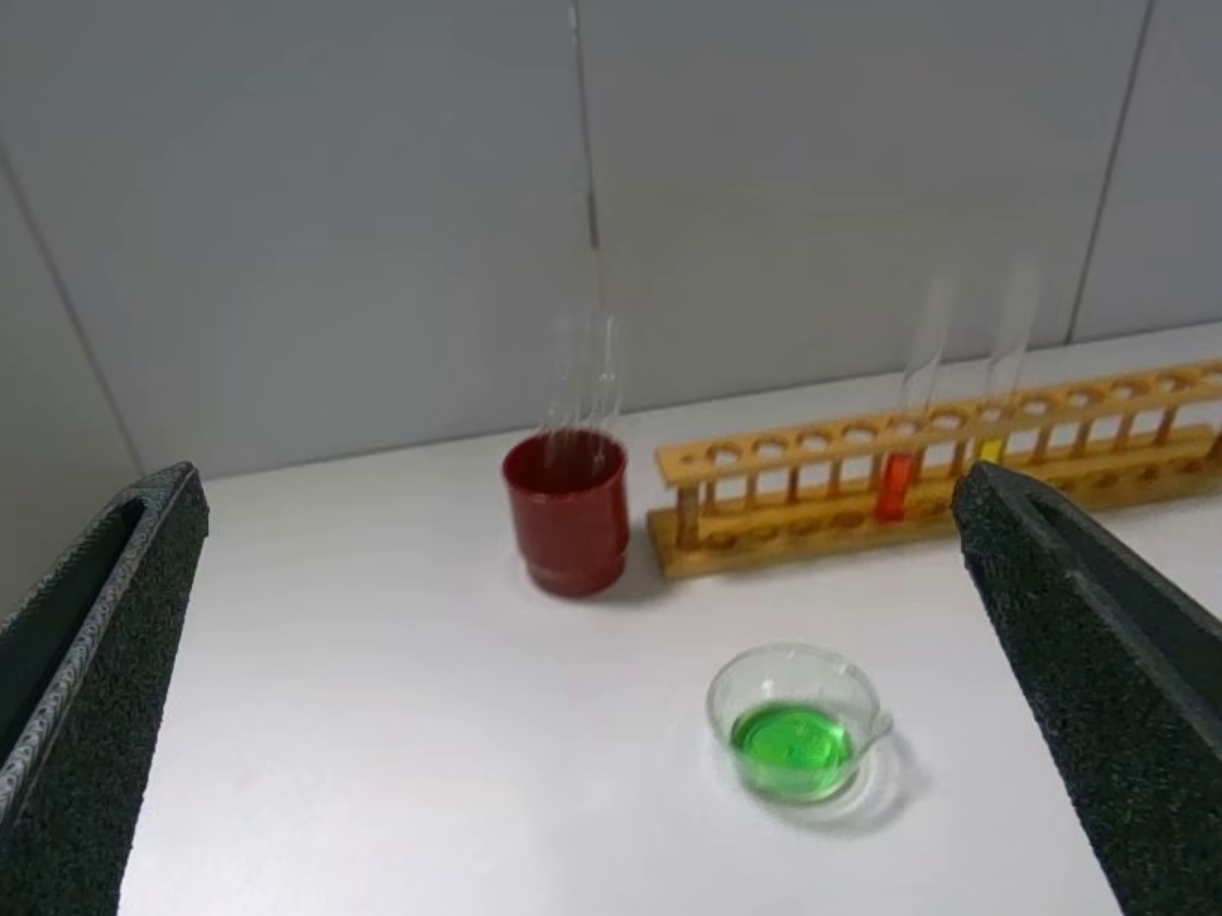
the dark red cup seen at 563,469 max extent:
11.0 cm.
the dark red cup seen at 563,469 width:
7.1 cm.
